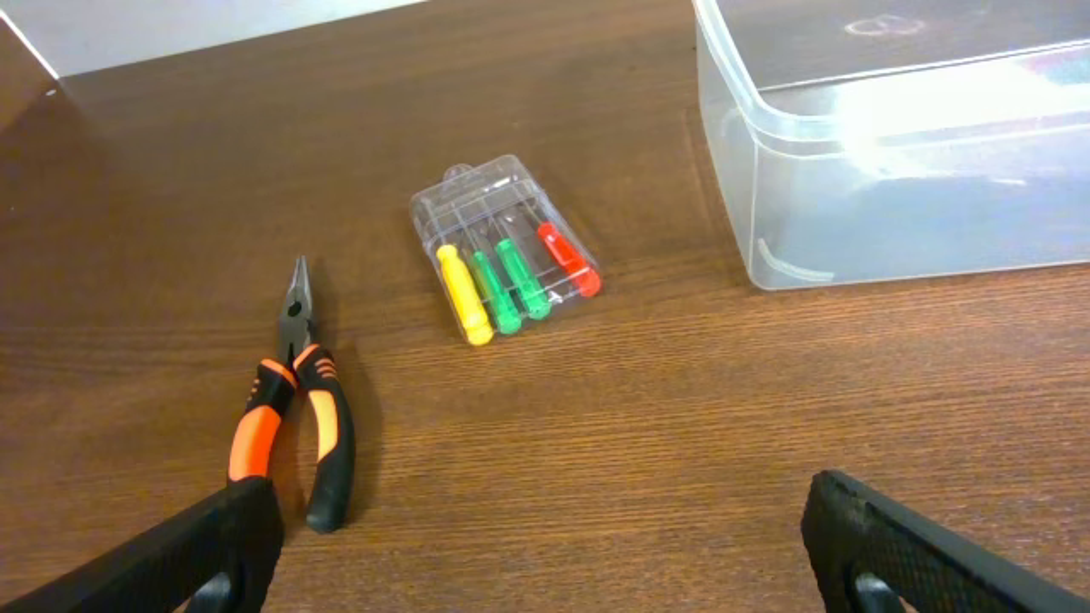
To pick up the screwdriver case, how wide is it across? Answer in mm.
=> 72
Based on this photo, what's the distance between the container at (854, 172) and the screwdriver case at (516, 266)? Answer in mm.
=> 155
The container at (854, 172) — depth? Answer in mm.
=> 193
